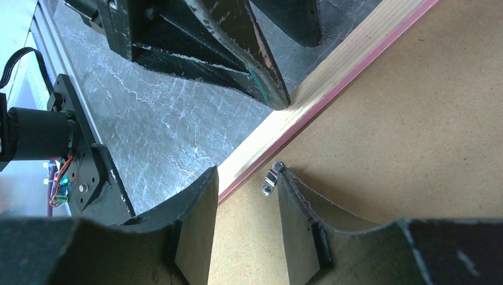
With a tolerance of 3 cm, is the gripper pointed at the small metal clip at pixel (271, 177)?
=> Yep
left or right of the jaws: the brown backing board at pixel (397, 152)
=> Right
